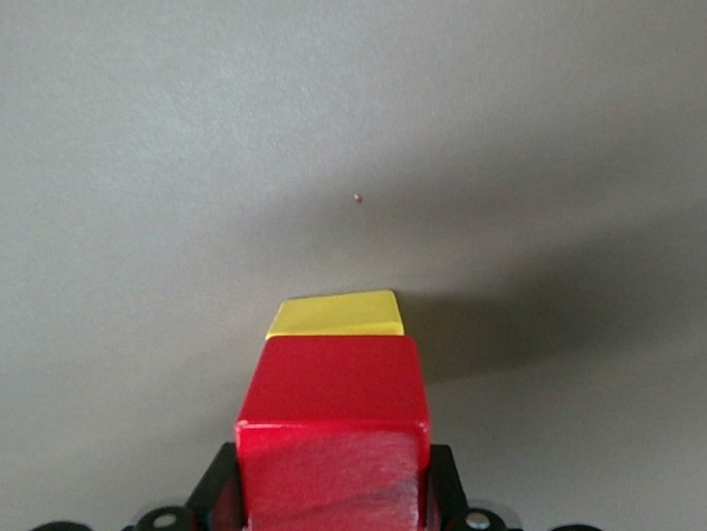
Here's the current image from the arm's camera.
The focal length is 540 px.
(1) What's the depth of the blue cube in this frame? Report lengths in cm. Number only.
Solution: Blue cube not found
